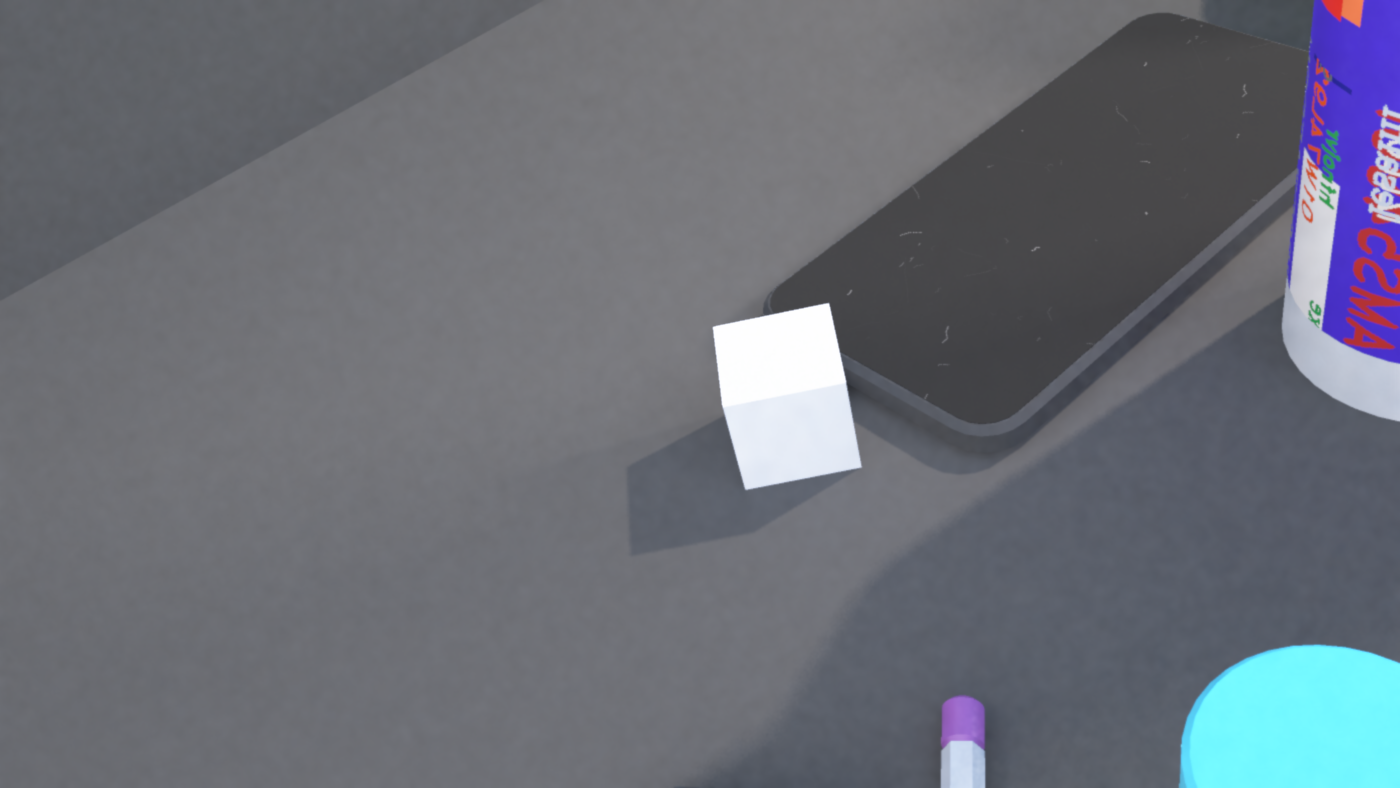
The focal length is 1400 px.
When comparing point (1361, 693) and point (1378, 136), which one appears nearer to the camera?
point (1361, 693)

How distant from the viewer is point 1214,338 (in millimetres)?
302

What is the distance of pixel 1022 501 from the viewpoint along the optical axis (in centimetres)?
28.0

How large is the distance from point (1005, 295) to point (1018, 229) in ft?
0.077

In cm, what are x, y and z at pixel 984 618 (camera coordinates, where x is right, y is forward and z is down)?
(5.3, 26.2, 4.2)

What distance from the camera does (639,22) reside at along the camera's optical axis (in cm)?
45.6

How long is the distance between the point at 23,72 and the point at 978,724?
0.371 metres

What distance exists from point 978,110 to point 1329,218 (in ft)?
0.445

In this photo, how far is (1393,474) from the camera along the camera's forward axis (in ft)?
0.874

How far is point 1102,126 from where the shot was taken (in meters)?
0.350

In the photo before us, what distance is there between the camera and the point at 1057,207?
1.086ft

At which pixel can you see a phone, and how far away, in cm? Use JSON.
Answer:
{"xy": [1062, 229], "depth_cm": 32.5}

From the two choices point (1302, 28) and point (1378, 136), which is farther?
point (1302, 28)

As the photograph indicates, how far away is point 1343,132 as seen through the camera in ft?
0.806

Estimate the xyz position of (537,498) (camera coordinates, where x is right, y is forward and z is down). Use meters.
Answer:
(-0.036, 0.309, 0.023)

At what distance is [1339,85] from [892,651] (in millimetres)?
127

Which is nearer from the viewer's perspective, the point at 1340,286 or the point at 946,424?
the point at 1340,286

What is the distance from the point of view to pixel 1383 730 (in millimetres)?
167
